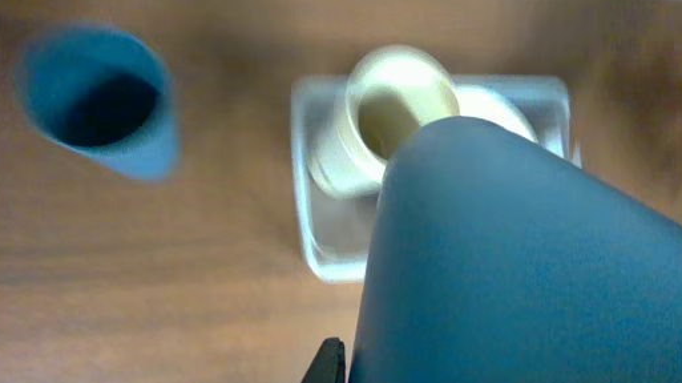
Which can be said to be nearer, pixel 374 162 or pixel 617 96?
pixel 374 162

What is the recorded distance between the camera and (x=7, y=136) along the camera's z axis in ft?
1.417

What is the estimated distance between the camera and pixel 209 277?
0.459 metres

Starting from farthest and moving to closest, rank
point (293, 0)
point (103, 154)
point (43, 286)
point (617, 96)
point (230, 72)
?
1. point (617, 96)
2. point (293, 0)
3. point (230, 72)
4. point (43, 286)
5. point (103, 154)

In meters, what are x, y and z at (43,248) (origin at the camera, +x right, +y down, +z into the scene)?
(-0.290, 0.055, 0.425)

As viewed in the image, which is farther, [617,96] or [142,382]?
[617,96]

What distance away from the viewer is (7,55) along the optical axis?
0.443 m

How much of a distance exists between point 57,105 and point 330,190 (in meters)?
0.267

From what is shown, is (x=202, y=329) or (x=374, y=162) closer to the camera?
(x=374, y=162)

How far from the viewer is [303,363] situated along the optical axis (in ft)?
1.538

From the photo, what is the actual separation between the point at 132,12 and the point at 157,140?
0.231m

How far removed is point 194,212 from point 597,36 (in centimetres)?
63.0

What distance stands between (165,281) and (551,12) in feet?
2.075

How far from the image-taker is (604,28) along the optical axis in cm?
65.2

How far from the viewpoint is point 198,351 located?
445 mm

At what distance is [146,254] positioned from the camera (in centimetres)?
44.7

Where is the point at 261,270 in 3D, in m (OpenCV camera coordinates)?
(-0.087, 0.087, 0.473)

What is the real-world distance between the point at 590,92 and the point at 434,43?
0.845 feet

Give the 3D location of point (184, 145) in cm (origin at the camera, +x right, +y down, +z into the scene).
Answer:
(-16.9, -4.9, 47.2)

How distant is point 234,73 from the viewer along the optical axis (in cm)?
49.8

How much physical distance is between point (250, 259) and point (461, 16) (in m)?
0.424

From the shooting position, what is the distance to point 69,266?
0.428 meters

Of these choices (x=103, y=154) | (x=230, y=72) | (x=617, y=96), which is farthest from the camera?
(x=617, y=96)
